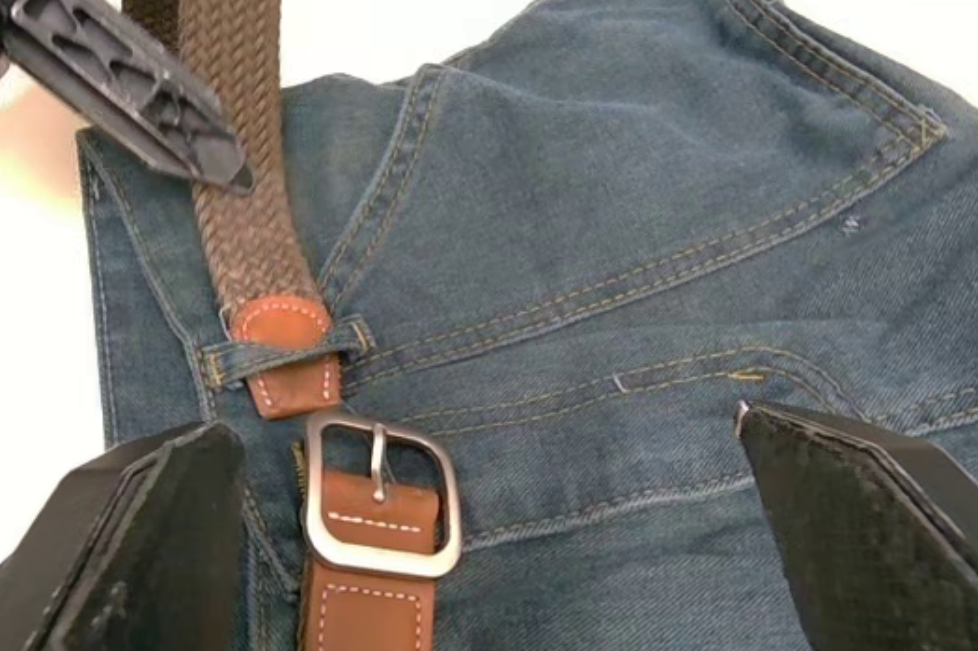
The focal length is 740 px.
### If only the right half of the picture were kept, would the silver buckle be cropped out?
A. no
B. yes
B

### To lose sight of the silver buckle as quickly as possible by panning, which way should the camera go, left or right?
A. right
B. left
A

